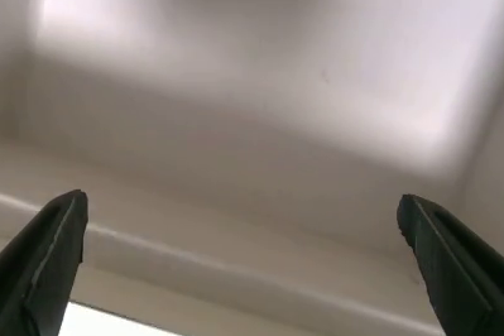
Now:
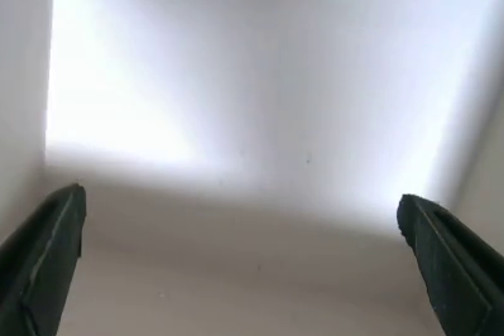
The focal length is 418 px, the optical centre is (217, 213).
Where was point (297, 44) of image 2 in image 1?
[276, 71]
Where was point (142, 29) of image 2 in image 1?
[118, 36]
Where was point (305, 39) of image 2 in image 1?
[284, 67]
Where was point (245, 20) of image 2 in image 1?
[226, 40]
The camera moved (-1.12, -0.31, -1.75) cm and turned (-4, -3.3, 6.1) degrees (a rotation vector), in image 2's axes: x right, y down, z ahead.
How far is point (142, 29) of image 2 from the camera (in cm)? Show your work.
Match in image 1: (118, 36)
Lens distortion: small
Without the rotation = (118, 36) rotated by (4, 3.3, -6.1) degrees = (120, 14)
Shift in x = 120 − 142 = -22 px
Pixels from centre = 120 − 217 = -97 px
Depth = (focal length × move right − pixels from centre × move ahead) / shift = (418 × (-1.12) − (-97) × (-1.75)) / (-22) = (-468.16 − 169.75) / (-22) = -637.91 / (-22) = 29.0 cm
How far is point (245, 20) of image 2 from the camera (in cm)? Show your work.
Match in image 1: (226, 40)
Lens distortion: small
Without the rotation = (226, 40) rotated by (4, 3.3, -6.1) degrees = (230, 3)
Shift in y = 3 − 20 = -17 px
Pixels from centre = 3 − 213 = -210 px
Depth = (focal length × move down − pixels from centre × move ahead) / shift = (418 × (-0.31) − (-210) × (-1.75)) / (-17) = (-129.58 − 367.5) / (-17) = -497.08 / (-17) = 29.2 cm
